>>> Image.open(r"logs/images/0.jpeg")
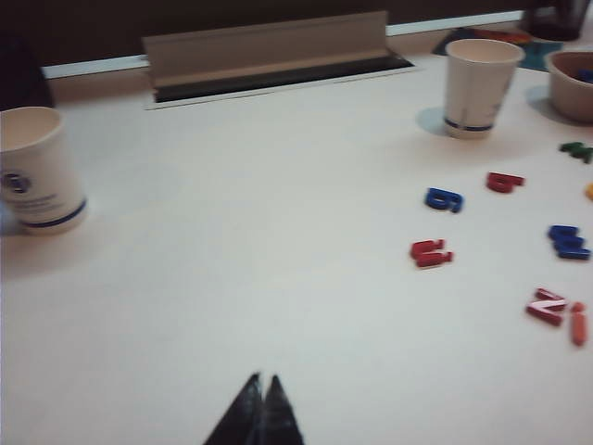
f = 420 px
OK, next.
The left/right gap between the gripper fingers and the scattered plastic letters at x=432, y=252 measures 10.5 cm to the right.
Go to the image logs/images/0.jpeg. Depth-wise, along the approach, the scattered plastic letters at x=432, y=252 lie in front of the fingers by 20.8 cm.
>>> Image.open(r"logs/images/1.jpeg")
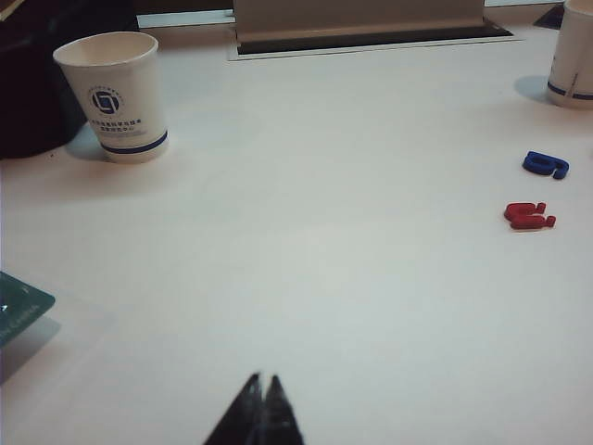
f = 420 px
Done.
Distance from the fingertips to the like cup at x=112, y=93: 28.0 cm.
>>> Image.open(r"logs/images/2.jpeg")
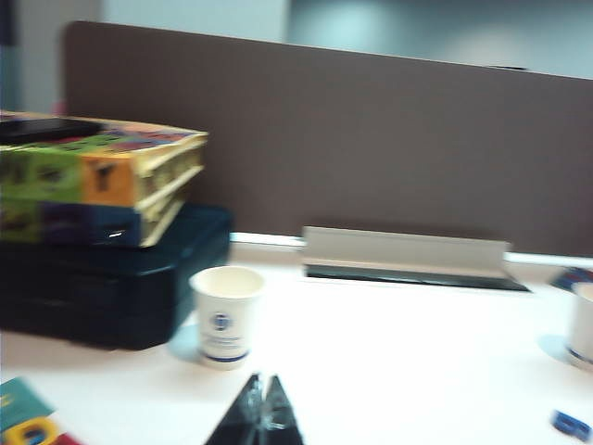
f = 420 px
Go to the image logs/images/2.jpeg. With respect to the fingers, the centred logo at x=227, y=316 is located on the left.
